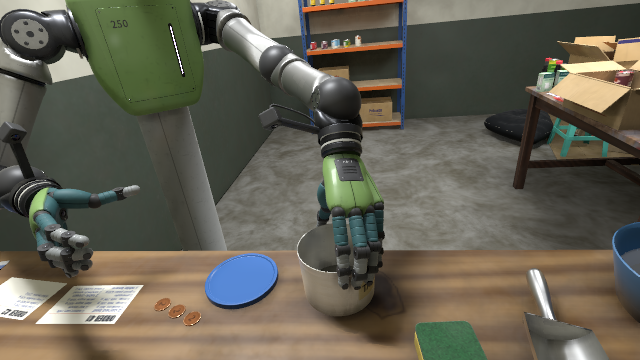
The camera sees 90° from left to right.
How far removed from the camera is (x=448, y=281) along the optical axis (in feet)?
1.565

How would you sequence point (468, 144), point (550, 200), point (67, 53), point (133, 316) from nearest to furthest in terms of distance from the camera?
point (133, 316), point (67, 53), point (550, 200), point (468, 144)

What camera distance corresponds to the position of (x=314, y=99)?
0.475 metres

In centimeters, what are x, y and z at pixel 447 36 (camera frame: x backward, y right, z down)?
(-365.6, 146.2, -164.6)

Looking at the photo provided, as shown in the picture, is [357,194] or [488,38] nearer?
[357,194]

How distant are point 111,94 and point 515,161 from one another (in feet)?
9.610

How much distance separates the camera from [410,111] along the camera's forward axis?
13.389 ft

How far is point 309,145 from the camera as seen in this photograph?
11.688 ft

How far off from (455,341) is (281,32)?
13.218 feet

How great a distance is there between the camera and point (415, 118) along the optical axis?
4114mm

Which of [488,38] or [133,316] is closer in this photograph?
[133,316]

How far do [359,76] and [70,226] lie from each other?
133.85 inches

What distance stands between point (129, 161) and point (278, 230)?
0.961 meters

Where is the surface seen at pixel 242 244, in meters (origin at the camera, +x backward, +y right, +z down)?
(-2.025, -0.492, 0.410)

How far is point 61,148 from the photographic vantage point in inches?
49.15

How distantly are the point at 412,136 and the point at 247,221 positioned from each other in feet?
7.000

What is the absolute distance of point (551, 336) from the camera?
0.376 metres

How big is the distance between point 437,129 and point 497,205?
66.21 inches

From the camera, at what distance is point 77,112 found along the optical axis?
132.4cm

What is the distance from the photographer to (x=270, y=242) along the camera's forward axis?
6.618 feet

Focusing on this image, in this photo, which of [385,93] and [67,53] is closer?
[67,53]

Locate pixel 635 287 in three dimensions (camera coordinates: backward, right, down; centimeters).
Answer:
(-37.0, 36.7, 12.5)

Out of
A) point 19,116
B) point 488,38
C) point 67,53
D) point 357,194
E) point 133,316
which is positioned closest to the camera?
point 357,194
